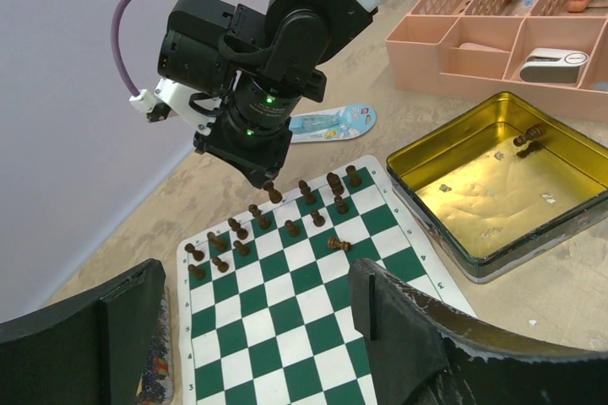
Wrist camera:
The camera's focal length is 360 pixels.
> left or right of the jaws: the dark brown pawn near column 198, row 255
left
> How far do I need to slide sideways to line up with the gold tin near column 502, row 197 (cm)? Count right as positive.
26.1
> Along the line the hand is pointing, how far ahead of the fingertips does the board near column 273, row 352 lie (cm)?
7.4
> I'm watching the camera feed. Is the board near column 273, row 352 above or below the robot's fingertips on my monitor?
below
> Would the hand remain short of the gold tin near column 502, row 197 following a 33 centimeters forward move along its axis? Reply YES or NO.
NO
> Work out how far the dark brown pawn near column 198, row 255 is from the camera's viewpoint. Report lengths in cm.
53.6
